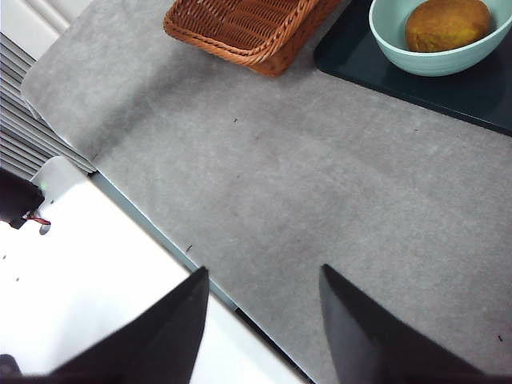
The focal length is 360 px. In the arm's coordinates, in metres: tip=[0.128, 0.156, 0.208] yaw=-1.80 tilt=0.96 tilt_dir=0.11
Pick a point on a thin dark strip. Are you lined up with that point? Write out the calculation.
Thin dark strip: pixel (153, 232)
Going straight down, the gripper lands at: (368, 344)
Offset right in the picture ≈ -0.220 m
Offset up in the picture ≈ 0.122 m
Picture right, in the arm's axes = (cos(yaw), sin(yaw)) = (cos(-1.80), sin(-1.80)) = (-0.227, -0.974)
Picture up, in the arm's axes = (-sin(yaw), cos(yaw)) = (0.974, -0.227)
Move = offset right × picture right + offset up × picture up = -0.220 × (-0.227, -0.974) + 0.122 × (0.974, -0.227) = (0.169, 0.187) m
New position = tip + move = (0.128, 0.156) + (0.169, 0.187) = (0.297, 0.343) m
Distance to move = √(0.169² + 0.187²) = 0.252 m
Lined up (within 0.02 m)? 0.252 ≥ 0.02, so no
